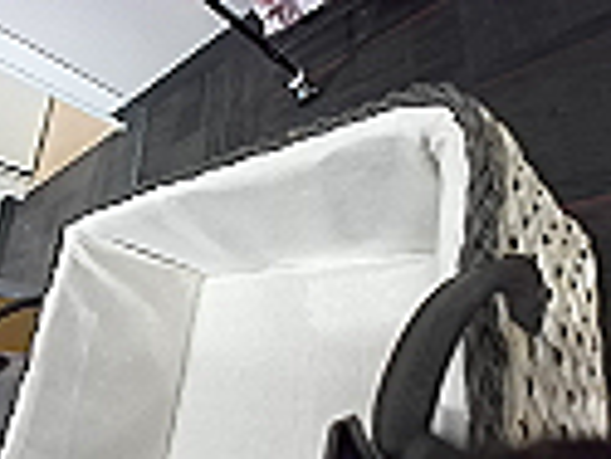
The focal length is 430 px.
From where this photo was taken, how far away is the spot at 65,26 in m? Leave out the unit.
1.60

How far does the spot at 202,236 lie from the point of view of this shot in m? Leave out the unit.
0.35

Need depth of the spot at 158,41 from the camera. [m] Leave out the unit.
1.68

